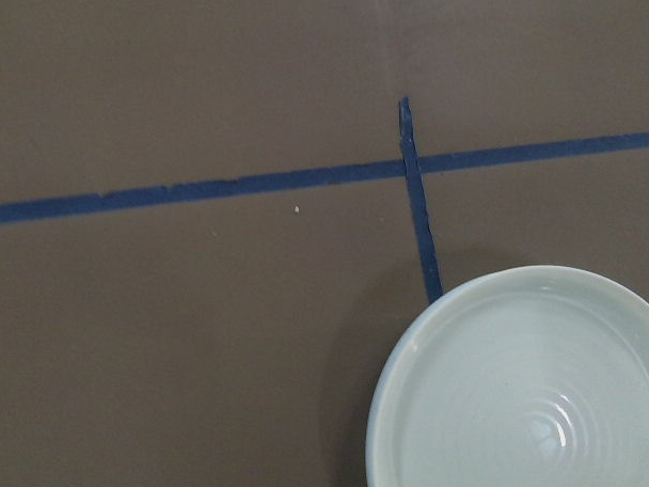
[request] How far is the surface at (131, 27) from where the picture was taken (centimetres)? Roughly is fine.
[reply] 31 centimetres.
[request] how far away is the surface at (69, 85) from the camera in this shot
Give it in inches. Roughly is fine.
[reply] 12 inches.
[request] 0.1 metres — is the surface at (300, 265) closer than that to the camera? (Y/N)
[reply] N.
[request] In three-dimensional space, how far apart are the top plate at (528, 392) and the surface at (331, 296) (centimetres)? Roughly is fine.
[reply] 12 centimetres.
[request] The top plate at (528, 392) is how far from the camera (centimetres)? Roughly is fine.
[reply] 28 centimetres.
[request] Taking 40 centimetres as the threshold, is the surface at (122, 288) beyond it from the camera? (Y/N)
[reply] N.
